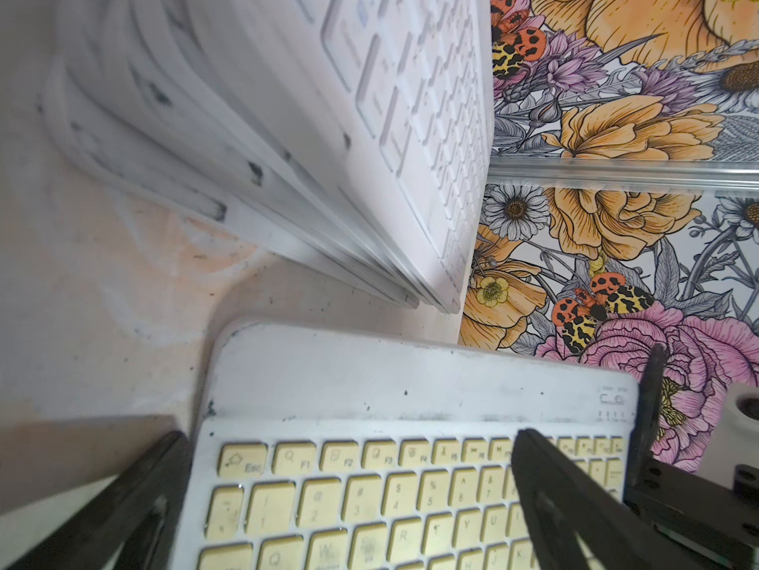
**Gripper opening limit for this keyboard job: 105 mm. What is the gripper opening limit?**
The gripper opening limit is 105 mm.

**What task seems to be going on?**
The gripper seems to be picking up or stacking keyboards.

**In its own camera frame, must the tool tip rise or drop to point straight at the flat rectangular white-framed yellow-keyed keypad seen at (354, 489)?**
Down.

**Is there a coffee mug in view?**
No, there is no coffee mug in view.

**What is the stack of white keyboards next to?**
It is next to a white keyboard with yellowish keys lying flat.

